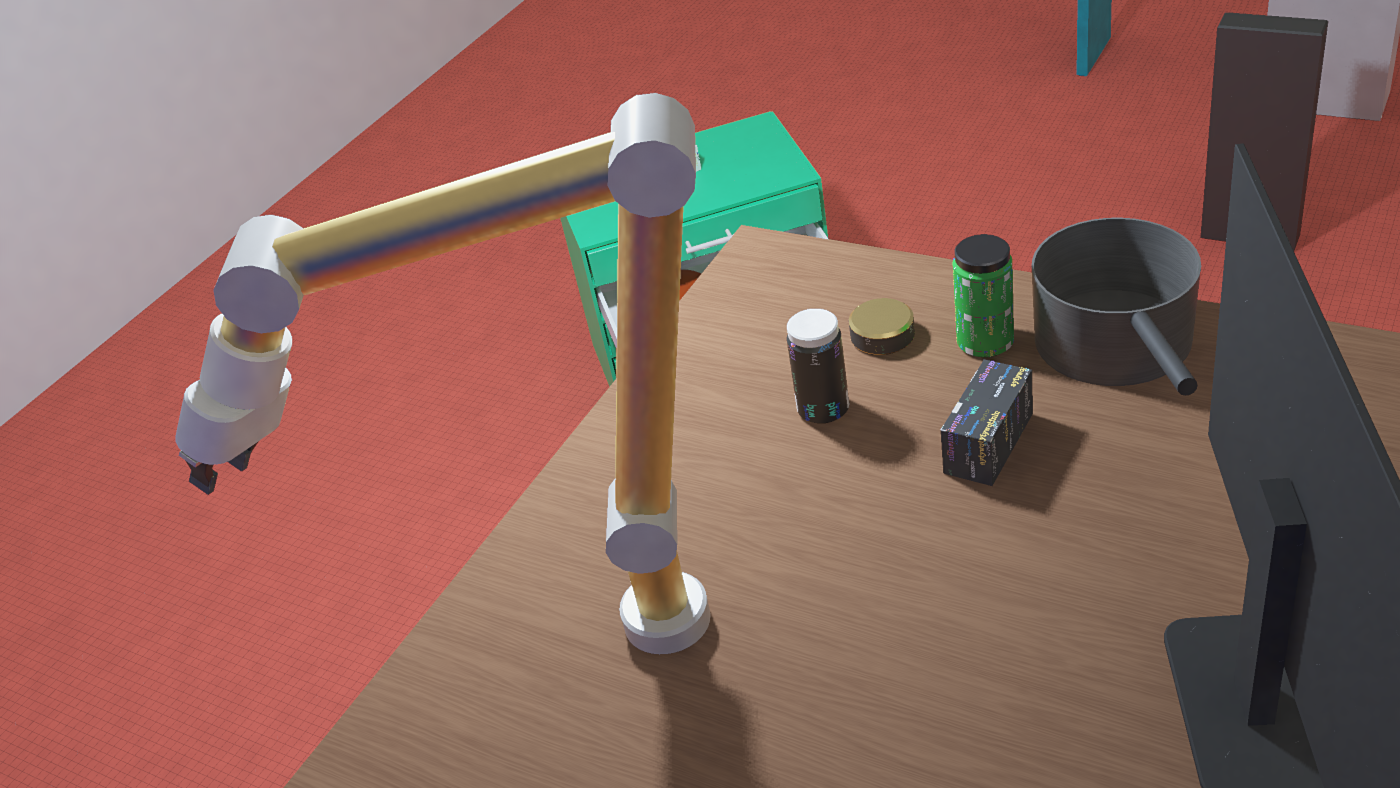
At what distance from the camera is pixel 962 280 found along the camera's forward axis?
1.782 meters

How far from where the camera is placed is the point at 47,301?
360.2cm

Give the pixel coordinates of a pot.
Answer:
(1116,283)

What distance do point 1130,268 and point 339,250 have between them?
1.077m

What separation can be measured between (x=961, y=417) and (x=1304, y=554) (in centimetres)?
50.9

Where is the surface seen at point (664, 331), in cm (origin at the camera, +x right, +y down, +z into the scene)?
(-3.2, -5.6, 130.5)

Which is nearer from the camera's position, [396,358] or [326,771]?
[326,771]

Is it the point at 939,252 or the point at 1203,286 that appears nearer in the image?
the point at 1203,286

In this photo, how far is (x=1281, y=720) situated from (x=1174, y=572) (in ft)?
0.695

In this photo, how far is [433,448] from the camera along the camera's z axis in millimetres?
3235

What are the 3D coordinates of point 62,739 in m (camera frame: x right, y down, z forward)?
(-1.211, 0.656, 2.745)

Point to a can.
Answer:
[881,326]

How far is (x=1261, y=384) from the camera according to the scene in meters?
1.308

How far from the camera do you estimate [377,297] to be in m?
3.737

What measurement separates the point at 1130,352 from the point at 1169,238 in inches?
7.08

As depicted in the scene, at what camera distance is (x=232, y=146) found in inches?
158.16

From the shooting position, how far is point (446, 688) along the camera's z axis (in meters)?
1.569

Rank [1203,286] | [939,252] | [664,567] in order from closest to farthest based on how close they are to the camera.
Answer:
1. [664,567]
2. [1203,286]
3. [939,252]

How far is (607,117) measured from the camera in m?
4.282
